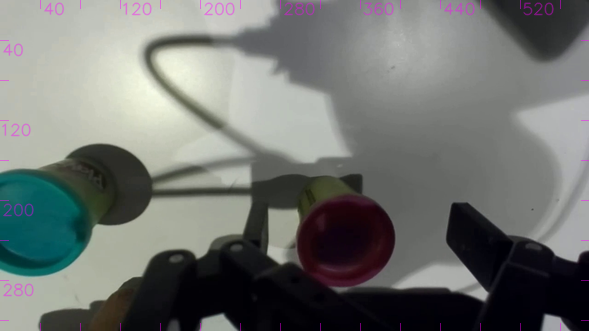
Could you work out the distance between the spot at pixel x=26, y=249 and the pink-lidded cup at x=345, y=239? 6 inches.
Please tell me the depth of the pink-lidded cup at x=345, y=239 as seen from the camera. 7 inches.
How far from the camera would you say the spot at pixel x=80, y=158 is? 8 inches.
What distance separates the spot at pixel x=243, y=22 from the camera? 7 inches.
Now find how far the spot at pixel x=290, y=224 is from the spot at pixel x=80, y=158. 5 inches.
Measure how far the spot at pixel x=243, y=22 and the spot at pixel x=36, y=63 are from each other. 4 inches.
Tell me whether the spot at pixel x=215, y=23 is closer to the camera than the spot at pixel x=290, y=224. Yes.
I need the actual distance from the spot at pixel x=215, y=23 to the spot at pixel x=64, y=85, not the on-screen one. 4 inches.
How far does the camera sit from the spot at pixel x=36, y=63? 7 inches.
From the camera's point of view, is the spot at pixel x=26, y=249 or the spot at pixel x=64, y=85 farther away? The spot at pixel x=64, y=85.
